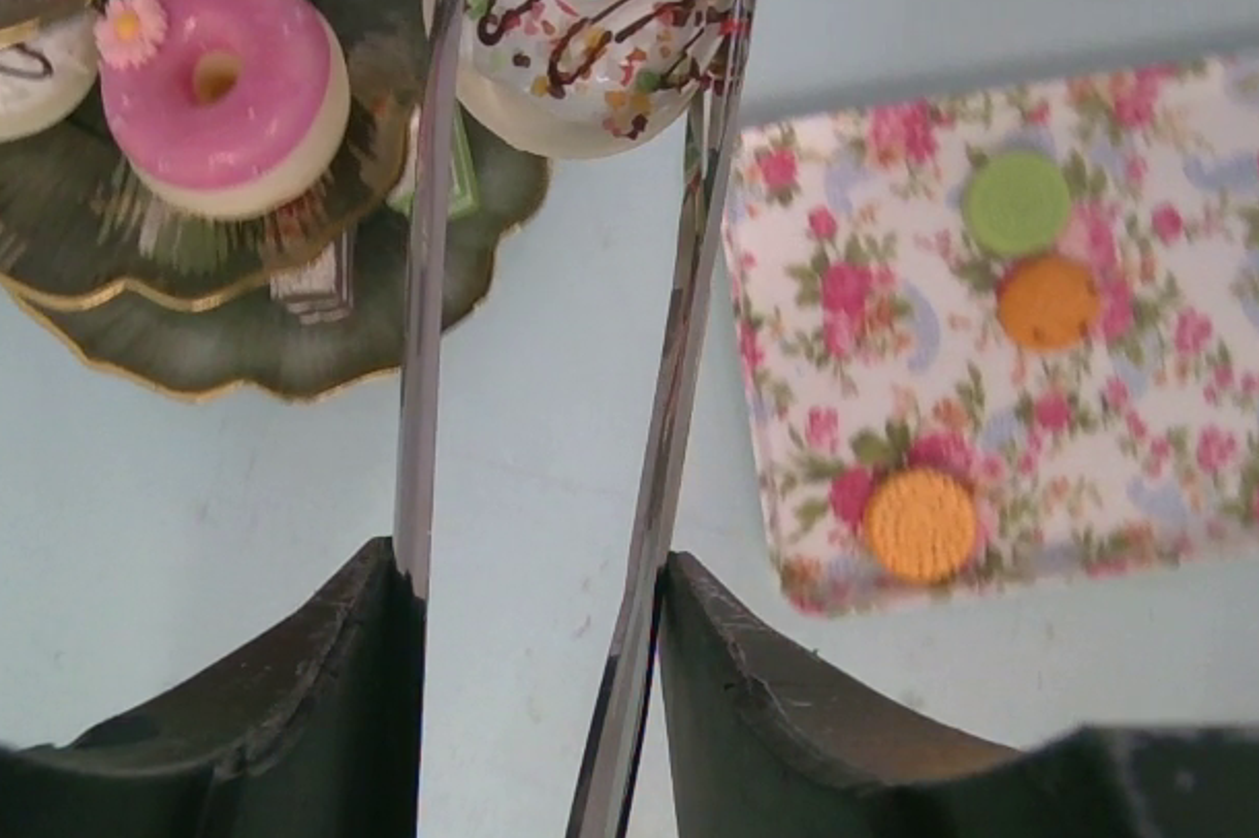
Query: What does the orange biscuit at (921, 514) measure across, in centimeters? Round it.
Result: 5 cm
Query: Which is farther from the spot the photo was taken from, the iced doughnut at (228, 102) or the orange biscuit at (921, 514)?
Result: The orange biscuit
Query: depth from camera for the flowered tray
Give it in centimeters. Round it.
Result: 39 cm
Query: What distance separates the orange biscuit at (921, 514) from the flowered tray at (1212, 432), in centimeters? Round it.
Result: 14 cm
